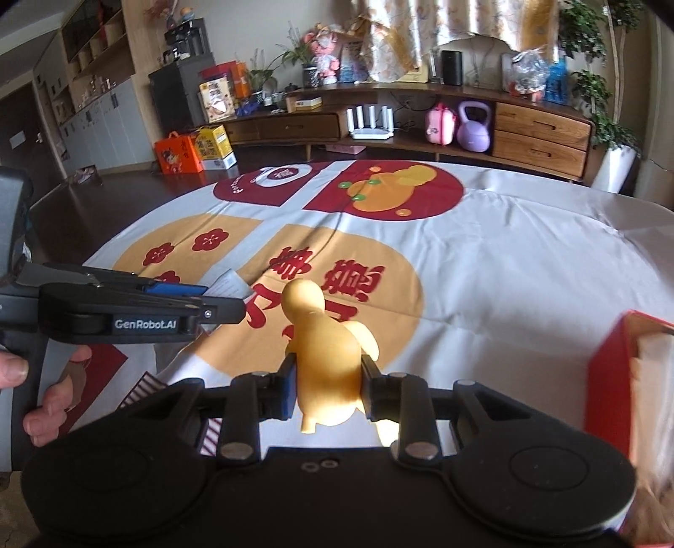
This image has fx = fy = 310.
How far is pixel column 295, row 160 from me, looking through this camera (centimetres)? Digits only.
186.2
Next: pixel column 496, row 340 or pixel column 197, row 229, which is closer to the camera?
pixel column 496, row 340
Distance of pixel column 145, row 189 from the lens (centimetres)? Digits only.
210.4
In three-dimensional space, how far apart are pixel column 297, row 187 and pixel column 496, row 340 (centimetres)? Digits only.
38.5
